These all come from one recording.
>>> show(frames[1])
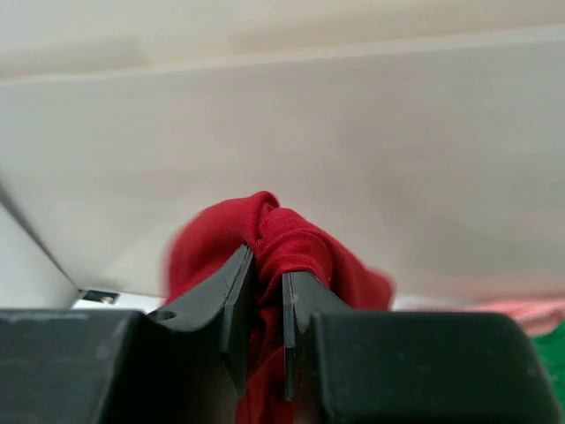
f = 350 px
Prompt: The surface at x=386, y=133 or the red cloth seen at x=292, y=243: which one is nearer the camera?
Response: The red cloth seen at x=292, y=243.

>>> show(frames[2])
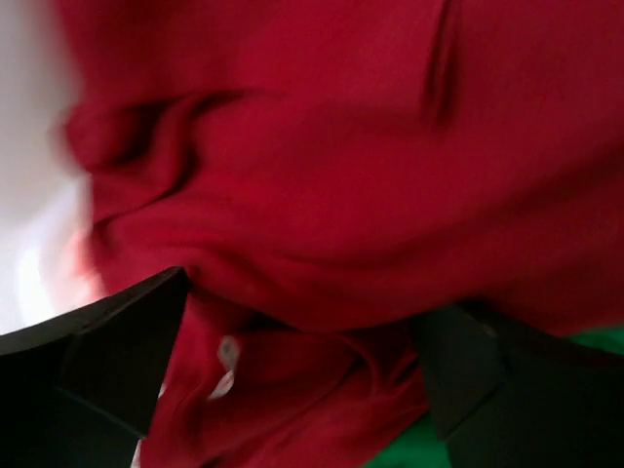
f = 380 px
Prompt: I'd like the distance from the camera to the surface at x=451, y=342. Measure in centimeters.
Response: 10.6 cm.

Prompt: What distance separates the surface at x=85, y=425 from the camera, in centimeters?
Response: 8.6 cm.

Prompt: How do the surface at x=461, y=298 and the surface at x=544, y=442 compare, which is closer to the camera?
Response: The surface at x=544, y=442.

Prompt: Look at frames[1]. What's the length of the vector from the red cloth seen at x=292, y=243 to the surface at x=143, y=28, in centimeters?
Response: 46.6 cm.

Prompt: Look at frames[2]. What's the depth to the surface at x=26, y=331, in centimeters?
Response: 8.9 cm.

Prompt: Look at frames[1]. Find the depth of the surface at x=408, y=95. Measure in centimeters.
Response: 42.4 cm.

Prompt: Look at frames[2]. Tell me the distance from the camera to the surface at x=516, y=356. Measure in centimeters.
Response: 7.4 cm.

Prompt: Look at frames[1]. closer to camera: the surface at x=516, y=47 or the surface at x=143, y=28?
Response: The surface at x=516, y=47.

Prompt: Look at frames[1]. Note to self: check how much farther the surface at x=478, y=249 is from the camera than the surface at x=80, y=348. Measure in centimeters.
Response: 51.4 cm.

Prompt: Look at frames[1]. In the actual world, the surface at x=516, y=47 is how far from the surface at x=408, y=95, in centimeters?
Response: 11.8 cm.

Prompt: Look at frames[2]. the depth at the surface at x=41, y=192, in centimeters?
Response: 22.6 cm.

